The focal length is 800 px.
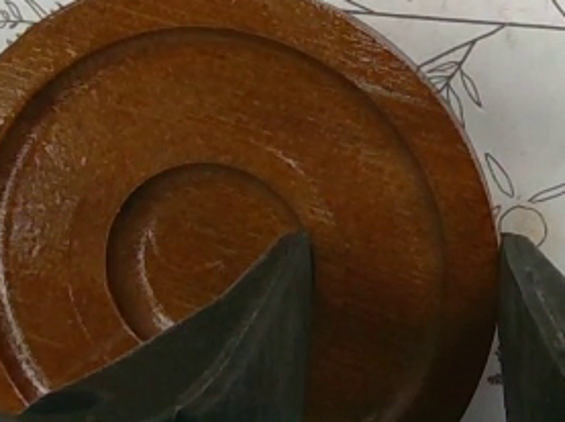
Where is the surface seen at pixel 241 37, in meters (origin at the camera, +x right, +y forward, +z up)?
(-0.007, 0.143, 0.031)

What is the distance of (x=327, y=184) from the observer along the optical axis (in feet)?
0.484

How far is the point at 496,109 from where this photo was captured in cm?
14.5

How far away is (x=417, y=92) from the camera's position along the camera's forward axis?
137 millimetres

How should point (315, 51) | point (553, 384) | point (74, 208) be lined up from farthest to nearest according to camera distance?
point (74, 208)
point (315, 51)
point (553, 384)

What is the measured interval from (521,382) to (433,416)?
0.141ft

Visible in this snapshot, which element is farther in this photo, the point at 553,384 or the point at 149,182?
the point at 149,182

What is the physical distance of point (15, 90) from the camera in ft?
0.500

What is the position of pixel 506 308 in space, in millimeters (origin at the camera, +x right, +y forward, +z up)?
(36, 127, -16)

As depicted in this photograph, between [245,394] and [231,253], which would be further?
[231,253]

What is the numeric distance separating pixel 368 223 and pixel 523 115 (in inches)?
1.39

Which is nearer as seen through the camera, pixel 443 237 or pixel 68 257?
pixel 443 237

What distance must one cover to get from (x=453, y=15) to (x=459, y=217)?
37mm

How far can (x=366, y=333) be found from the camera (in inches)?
5.94

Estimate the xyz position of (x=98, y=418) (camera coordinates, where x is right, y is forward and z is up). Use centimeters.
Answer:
(-1.5, 7.3, -1.8)

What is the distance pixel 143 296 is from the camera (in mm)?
163

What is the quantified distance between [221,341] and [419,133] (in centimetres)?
5.8

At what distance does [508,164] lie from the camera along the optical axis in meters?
0.147

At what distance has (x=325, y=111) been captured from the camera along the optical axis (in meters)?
0.144

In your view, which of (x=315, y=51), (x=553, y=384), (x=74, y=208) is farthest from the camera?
(x=74, y=208)

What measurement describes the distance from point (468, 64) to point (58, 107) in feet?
0.250

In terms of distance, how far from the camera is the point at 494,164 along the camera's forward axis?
147mm
